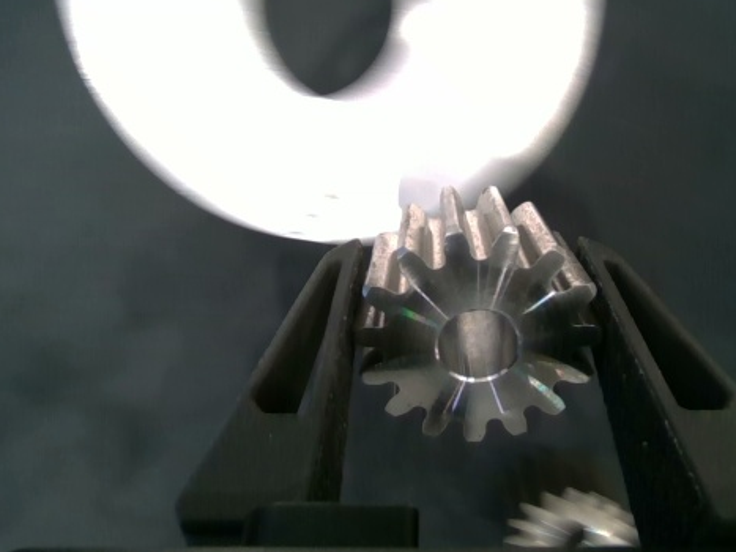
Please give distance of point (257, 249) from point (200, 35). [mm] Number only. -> 66
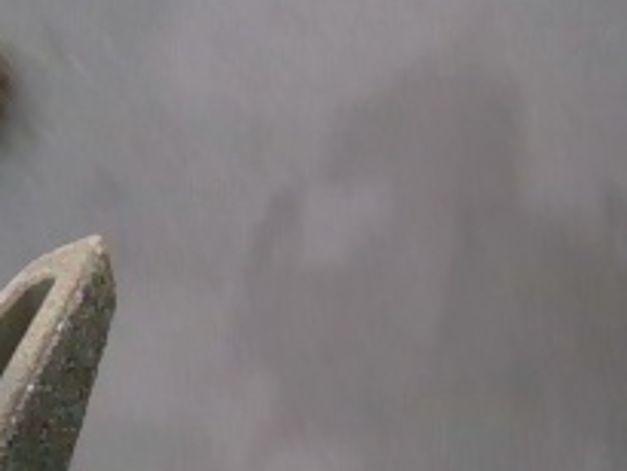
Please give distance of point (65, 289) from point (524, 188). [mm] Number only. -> 218
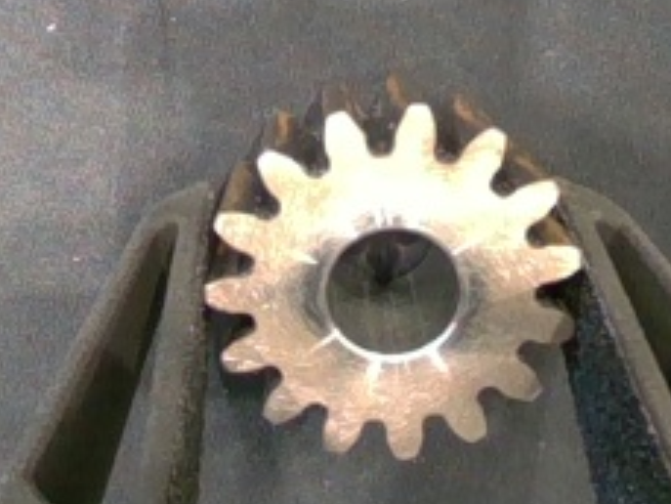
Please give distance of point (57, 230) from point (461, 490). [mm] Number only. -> 70
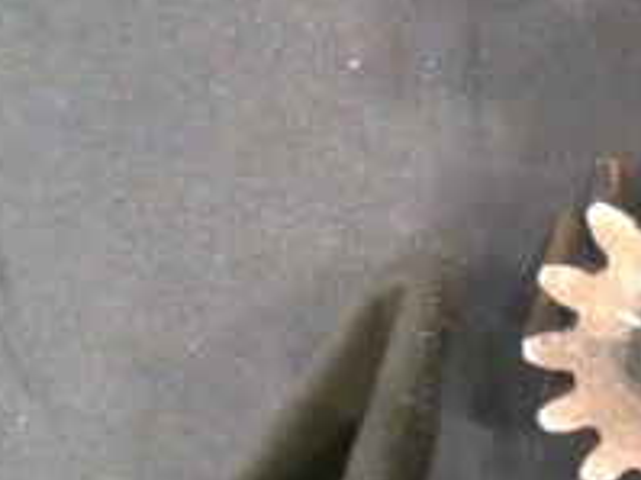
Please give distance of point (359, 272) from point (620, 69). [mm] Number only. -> 42
